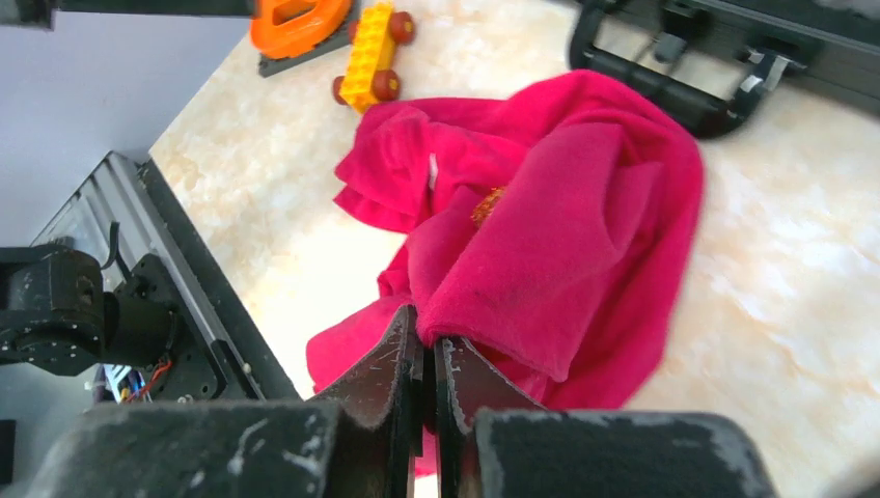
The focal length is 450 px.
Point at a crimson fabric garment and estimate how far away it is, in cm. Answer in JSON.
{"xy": [576, 125], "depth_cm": 28.7}
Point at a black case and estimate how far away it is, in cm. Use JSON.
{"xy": [807, 42], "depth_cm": 24.2}
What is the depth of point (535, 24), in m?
0.38
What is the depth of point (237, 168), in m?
0.48
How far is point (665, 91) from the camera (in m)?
0.29
